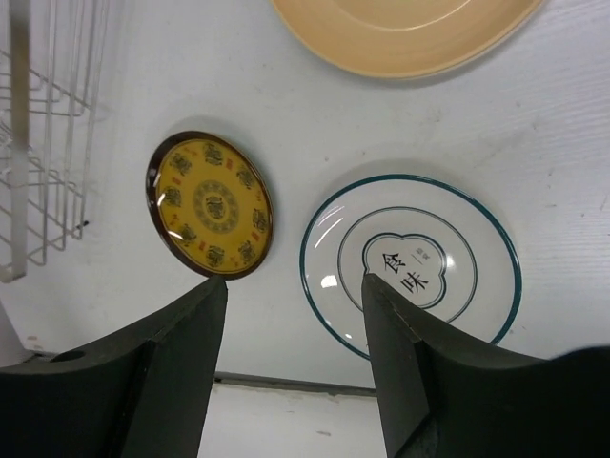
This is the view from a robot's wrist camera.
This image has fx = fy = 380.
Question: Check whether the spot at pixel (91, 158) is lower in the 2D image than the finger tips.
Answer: No.

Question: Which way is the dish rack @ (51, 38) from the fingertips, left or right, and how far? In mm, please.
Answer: Left 256 mm.

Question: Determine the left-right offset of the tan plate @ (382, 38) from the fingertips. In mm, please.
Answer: Right 59 mm.

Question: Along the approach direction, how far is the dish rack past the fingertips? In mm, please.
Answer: 319 mm.

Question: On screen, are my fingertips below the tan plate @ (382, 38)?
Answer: Yes.

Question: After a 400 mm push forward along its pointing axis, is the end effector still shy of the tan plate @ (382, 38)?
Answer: No.

